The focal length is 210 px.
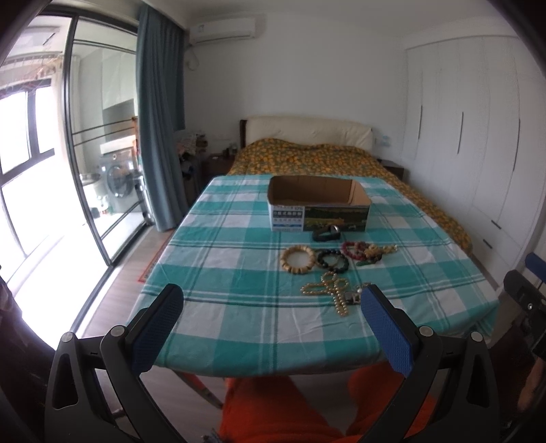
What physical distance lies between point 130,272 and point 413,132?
374.1 cm

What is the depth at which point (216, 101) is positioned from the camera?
2367 millimetres

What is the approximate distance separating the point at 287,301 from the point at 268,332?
76 mm

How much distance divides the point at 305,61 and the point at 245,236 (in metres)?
2.696

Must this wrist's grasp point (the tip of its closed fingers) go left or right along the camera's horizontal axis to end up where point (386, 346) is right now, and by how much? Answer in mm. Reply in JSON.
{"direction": "right", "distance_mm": 53}

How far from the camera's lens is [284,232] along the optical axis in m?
0.578

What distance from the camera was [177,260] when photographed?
0.467m

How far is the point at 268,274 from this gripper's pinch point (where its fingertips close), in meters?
0.314

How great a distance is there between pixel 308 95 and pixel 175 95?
1.726m

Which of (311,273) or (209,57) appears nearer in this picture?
(311,273)

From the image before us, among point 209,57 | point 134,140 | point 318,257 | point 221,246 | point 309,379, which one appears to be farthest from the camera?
point 209,57

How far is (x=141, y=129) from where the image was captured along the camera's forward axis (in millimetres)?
1465

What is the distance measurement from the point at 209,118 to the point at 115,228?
1.836 meters

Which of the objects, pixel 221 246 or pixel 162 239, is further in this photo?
pixel 162 239

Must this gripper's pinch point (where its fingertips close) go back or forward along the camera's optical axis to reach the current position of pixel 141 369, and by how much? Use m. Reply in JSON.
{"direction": "back", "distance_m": 0.072}

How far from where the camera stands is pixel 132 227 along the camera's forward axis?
73.80 inches

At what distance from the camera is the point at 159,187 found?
5.867 feet

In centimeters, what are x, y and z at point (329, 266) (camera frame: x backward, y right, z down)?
(-44.5, 12.8, 8.9)

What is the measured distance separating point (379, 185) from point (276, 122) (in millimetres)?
1884

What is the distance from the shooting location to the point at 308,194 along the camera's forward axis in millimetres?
728

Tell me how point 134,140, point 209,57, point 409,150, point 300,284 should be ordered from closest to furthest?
point 300,284
point 134,140
point 209,57
point 409,150

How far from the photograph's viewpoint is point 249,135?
249.0 cm

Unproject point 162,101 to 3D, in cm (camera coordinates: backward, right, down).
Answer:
(-157.3, -104.4, -119.6)

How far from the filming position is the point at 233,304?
0.366 metres

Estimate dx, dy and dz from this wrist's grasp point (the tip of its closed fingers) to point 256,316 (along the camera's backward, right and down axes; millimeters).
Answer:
(-214, -25, 124)

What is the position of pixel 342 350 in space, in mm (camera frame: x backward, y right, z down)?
(-278, 113, 197)

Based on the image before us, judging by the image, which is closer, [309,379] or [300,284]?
[300,284]
